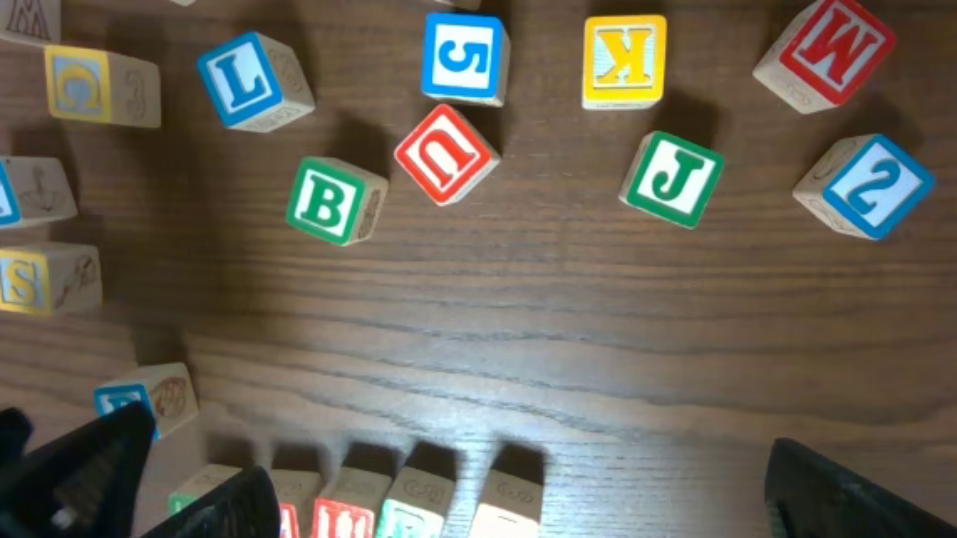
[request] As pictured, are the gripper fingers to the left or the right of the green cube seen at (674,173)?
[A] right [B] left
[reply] B
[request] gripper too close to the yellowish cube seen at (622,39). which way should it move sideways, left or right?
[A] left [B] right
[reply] A
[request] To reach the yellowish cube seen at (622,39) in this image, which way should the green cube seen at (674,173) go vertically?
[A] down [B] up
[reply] B
